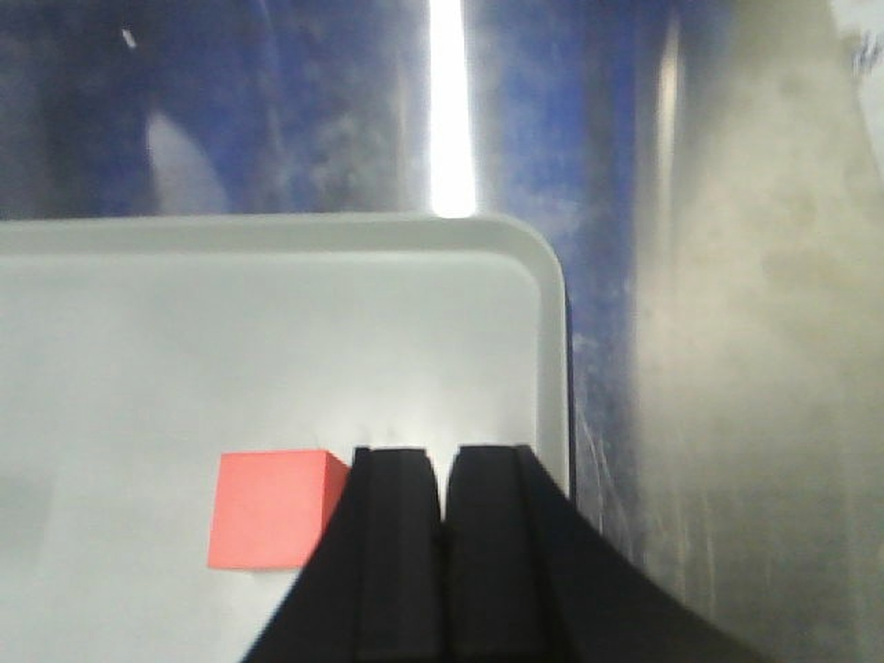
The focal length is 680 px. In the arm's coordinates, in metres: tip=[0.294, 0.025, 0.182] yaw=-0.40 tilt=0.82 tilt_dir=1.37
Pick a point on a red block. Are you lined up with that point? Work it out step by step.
Red block: at (274, 496)
Where the gripper would land, going straight down: (443, 476)
Offset right in the picture: about -0.068 m
Offset up in the picture: about 0.011 m, after correcting for the viewing angle (in raw pixels, the point is below the landing spot)
Picture right, in the arm's axes = (cos(yaw), sin(yaw)) = (cos(-0.40), sin(-0.40)) = (0.921, -0.389)
Picture up, in the arm's axes = (-sin(yaw), cos(yaw)) = (0.389, 0.921)
Move = offset right * picture right + offset up * picture up = -0.068 * (0.921, -0.389) + 0.011 * (0.389, 0.921) = (-0.058, 0.037) m
New position = tip + move = (0.294, 0.025) + (-0.058, 0.037) = (0.236, 0.062) m
Length of the move = sqrt((-0.058)^2 + 0.037^2) = 0.069 m
Lined up (within 0.02 m)? 0.069 >= 0.02, so no
